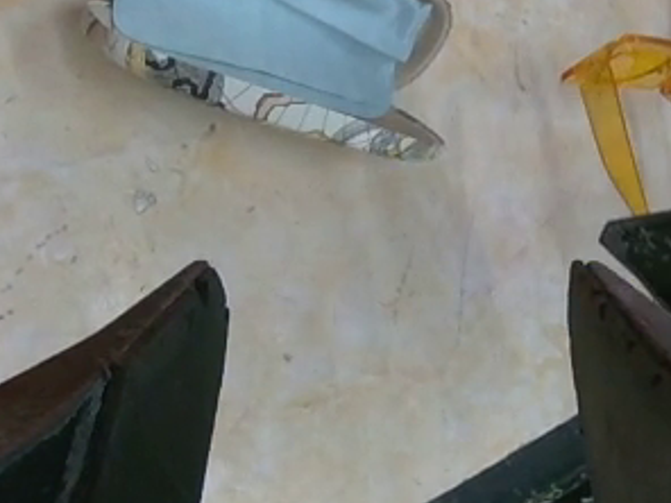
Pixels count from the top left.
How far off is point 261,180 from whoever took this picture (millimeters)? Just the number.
385
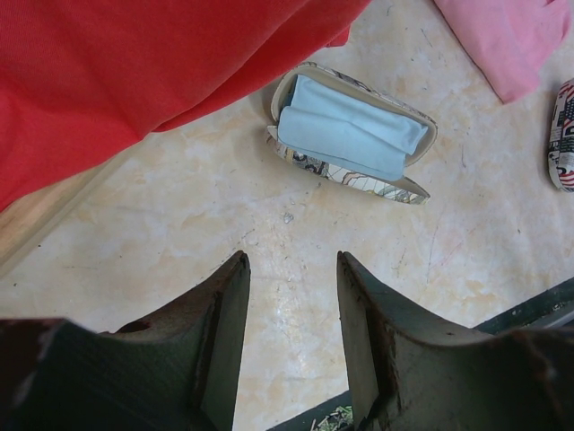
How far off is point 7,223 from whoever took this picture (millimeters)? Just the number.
181
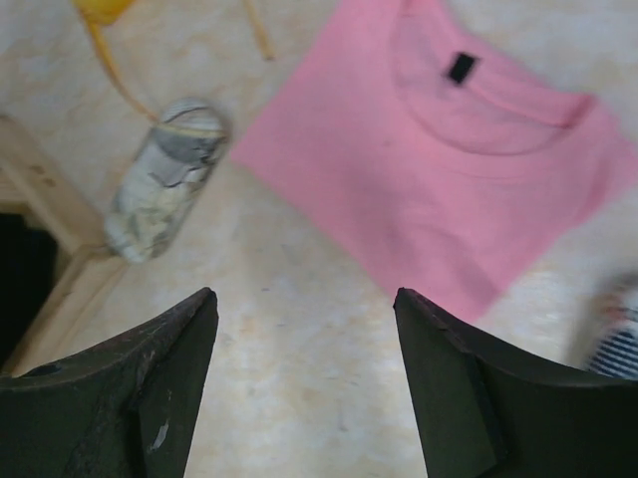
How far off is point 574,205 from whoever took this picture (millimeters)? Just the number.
248
